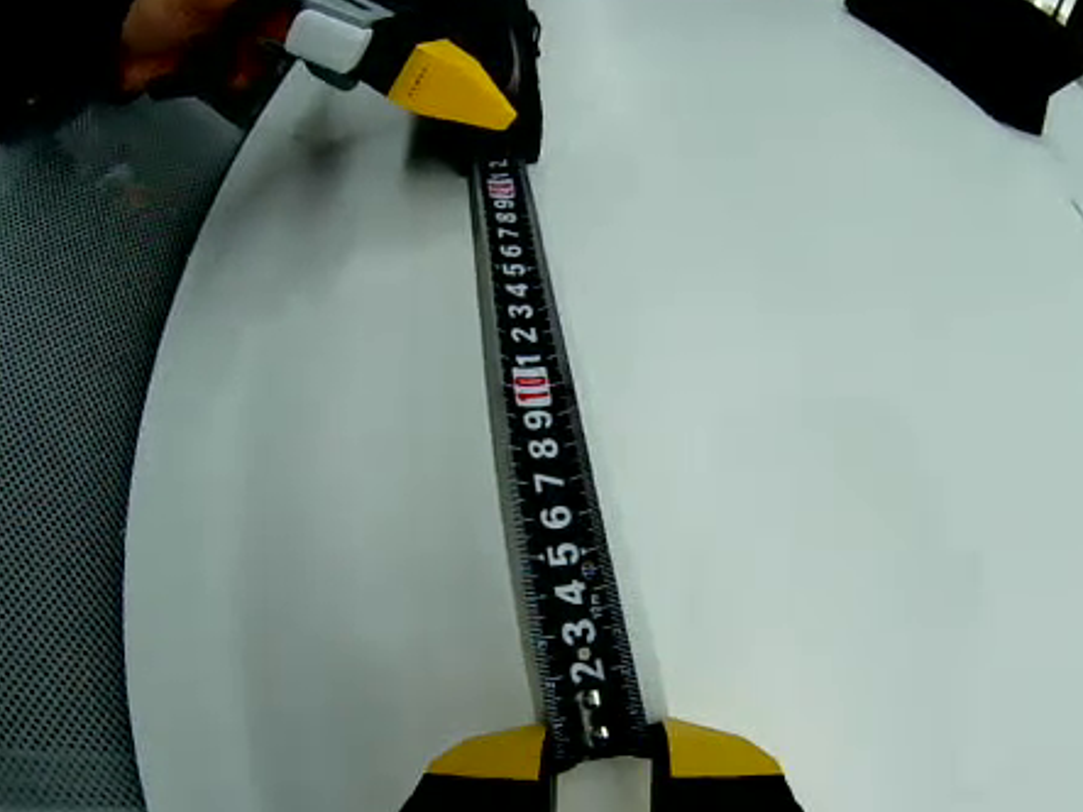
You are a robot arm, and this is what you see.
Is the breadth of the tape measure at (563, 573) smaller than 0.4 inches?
No
